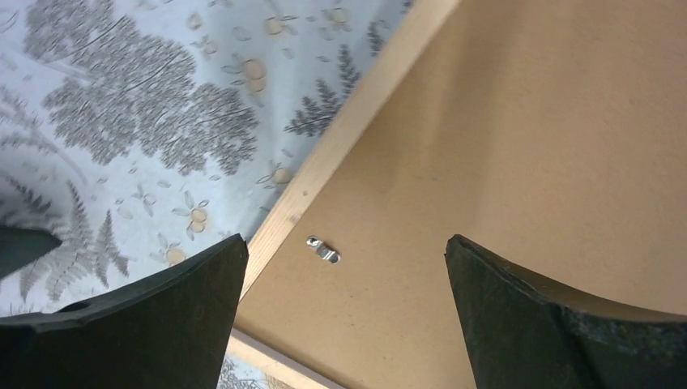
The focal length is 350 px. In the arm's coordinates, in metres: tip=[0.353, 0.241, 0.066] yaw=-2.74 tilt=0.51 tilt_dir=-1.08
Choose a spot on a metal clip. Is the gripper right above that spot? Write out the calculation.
Metal clip: pixel (324, 250)
Spot straight below the gripper: (350, 197)
Offset right in the image ≈ -0.016 m
Offset up in the image ≈ -0.032 m
Image right, in the arm's axes = (cos(yaw), sin(yaw)) = (cos(-2.74), sin(-2.74)) = (-0.920, -0.391)
Image up, in the arm's axes = (-sin(yaw), cos(yaw)) = (0.391, -0.920)
Move = offset right × image right + offset up × image up = -0.016 × (-0.920, -0.391) + (-0.032) × (0.391, -0.920) = (0.002, 0.036) m
Goal = tip + move = (0.353, 0.241) + (0.002, 0.036) = (0.355, 0.277) m
Distance to move = √(0.002² + 0.036²) = 0.036 m
Lined up (within 0.02 m)? 0.036 ≥ 0.02, so no
